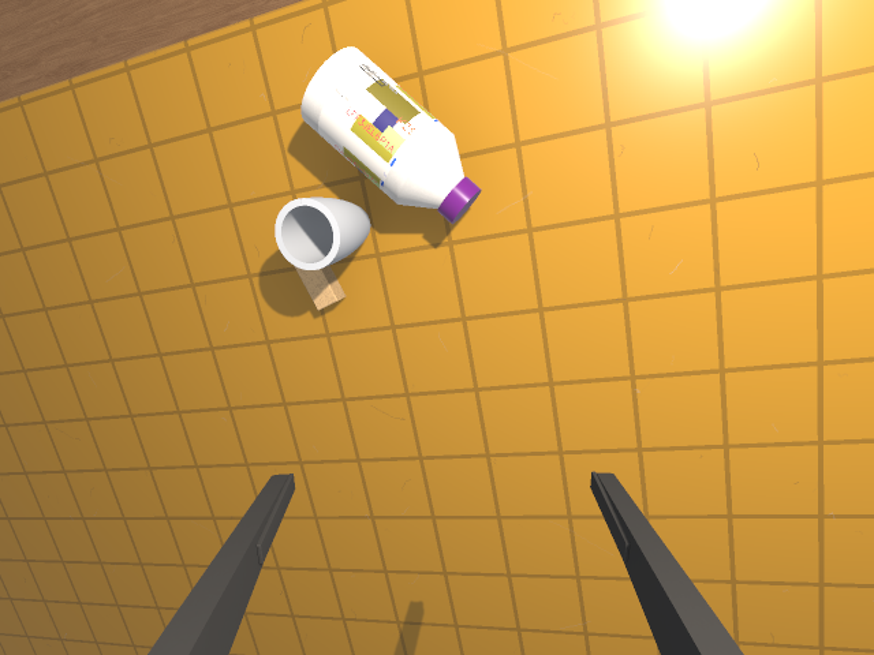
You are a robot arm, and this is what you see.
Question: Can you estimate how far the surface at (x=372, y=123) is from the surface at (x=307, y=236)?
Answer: 3.8 in

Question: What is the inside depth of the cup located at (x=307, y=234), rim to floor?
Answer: 2.8 in

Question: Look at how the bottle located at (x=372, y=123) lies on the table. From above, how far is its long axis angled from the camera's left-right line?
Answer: 40 degrees

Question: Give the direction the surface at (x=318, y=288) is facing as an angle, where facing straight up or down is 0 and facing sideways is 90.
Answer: 0 degrees

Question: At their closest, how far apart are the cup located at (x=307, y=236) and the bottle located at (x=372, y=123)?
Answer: 0.9 in

